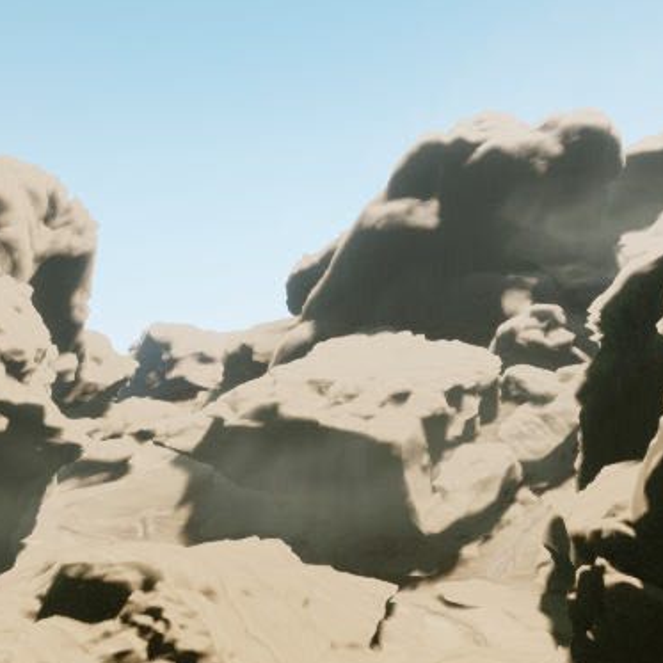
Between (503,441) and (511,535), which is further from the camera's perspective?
(503,441)

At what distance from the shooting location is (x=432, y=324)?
77355mm

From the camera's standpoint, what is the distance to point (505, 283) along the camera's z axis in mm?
74711

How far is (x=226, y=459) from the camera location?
5666cm

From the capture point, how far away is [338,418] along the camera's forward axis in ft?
168

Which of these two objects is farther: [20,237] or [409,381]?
[20,237]

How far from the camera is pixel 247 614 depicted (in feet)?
76.0

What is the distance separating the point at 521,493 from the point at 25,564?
36332 mm

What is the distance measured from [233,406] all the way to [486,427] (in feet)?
82.2

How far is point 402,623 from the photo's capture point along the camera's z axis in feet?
105

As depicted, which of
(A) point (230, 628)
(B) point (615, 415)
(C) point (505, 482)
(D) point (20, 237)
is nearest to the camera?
(A) point (230, 628)

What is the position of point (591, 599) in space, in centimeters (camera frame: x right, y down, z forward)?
(893, 925, 1820)

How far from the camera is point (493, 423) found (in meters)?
52.6

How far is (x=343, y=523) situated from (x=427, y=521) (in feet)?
27.6

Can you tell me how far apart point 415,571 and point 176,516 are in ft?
145

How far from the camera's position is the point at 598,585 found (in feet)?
59.8

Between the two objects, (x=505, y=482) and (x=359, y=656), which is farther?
(x=505, y=482)

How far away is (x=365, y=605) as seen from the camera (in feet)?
96.6

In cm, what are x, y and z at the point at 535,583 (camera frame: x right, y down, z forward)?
(1383, 1711, 3606)

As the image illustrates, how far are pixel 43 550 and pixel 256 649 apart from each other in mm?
53707

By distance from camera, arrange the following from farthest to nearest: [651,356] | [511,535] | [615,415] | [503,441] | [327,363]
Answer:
1. [327,363]
2. [503,441]
3. [511,535]
4. [615,415]
5. [651,356]

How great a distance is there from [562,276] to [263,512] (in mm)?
51684

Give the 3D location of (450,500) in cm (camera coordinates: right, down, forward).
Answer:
(953, 1356, 4350)
